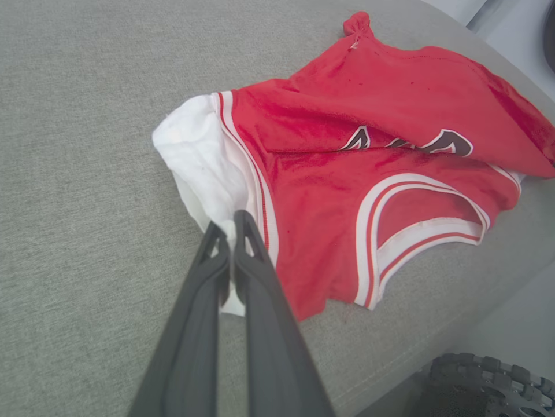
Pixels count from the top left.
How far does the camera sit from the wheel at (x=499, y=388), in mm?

427 mm

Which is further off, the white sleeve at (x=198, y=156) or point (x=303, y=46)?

point (x=303, y=46)

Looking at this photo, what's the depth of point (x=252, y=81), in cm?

26.6 cm

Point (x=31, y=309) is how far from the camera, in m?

0.136 m

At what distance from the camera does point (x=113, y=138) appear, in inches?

7.6 in

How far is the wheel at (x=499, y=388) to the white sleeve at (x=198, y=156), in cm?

53.7 cm

